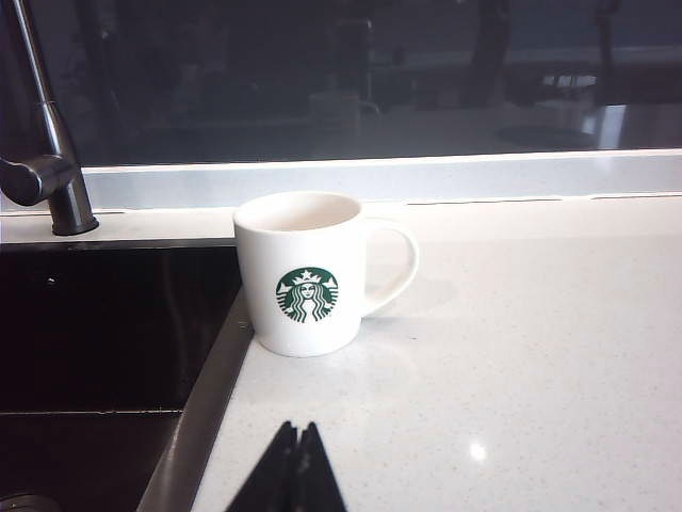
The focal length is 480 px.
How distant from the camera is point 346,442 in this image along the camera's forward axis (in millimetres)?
254

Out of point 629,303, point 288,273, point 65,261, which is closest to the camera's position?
point 288,273

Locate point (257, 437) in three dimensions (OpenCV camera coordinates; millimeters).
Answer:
(-48, 98, 259)

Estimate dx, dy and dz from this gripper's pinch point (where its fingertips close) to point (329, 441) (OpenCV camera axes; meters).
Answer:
(0.000, 0.061, 0.159)

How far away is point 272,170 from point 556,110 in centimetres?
35.1

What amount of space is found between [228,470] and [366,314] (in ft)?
0.448

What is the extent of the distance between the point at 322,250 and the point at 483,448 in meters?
0.140

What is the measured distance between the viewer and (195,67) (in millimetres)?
559

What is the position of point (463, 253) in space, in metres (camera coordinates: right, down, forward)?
(0.111, -0.001, 0.464)

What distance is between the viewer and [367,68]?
564 millimetres

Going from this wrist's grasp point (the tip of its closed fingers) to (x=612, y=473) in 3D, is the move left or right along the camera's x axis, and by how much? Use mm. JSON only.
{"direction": "right", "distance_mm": 134}

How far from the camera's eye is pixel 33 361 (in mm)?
416

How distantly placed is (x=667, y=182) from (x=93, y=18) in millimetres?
702

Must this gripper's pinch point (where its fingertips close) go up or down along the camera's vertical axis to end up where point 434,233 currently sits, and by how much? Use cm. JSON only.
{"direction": "up", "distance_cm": 6.0}

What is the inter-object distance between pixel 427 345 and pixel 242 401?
0.127 m

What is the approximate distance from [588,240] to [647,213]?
0.117m

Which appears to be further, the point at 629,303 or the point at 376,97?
the point at 376,97

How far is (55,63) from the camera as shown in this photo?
55.3cm

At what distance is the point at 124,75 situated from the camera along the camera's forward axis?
0.560 m

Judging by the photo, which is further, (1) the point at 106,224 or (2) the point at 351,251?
(1) the point at 106,224

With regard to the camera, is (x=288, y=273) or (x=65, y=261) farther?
(x=65, y=261)

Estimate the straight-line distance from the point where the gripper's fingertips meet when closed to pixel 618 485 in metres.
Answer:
0.197

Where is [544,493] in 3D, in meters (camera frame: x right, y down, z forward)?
(0.089, 0.108, 0.221)

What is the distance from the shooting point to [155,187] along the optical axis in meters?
0.601

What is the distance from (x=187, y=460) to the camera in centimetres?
24.3

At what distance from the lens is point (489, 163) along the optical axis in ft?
1.941

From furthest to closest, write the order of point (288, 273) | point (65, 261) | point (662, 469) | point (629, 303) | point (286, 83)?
point (286, 83) > point (65, 261) > point (629, 303) > point (288, 273) > point (662, 469)
